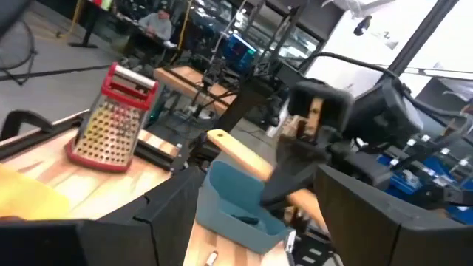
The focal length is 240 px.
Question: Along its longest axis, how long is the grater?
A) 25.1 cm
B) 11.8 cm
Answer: A

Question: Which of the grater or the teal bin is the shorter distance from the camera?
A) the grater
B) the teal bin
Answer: A

